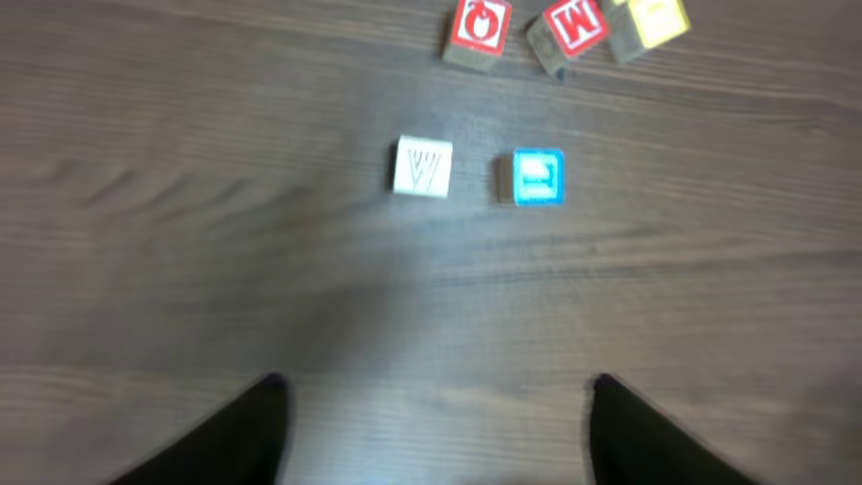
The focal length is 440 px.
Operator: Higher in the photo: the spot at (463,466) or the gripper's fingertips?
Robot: the gripper's fingertips
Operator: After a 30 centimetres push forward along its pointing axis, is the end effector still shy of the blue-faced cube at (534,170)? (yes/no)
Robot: no
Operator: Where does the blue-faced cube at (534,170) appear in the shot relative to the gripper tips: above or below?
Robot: above
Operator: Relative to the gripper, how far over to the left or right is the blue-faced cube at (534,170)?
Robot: right: 2.3 inches
